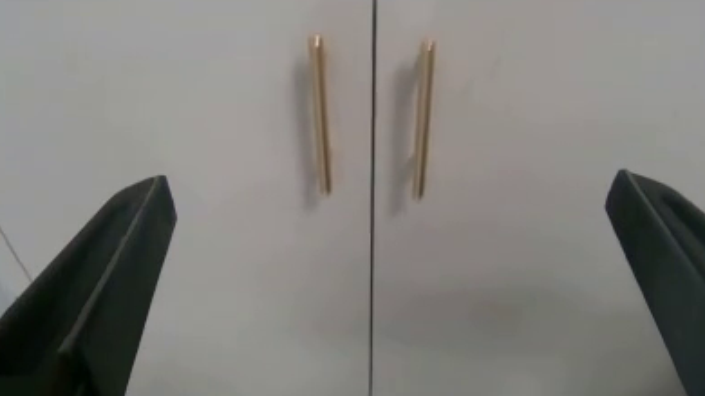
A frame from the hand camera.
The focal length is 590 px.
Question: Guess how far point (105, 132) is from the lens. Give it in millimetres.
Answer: 448 mm

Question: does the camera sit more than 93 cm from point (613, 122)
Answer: nope

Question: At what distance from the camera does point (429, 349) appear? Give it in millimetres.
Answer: 590 mm

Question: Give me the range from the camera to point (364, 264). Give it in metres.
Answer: 0.517 m

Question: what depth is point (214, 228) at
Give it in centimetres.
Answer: 50.3 cm

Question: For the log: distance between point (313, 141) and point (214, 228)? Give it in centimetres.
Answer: 13.0 cm

